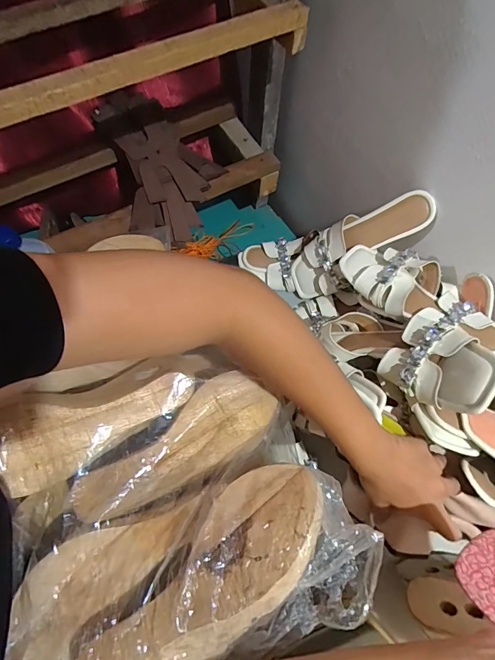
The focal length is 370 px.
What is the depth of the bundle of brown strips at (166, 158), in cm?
66.3
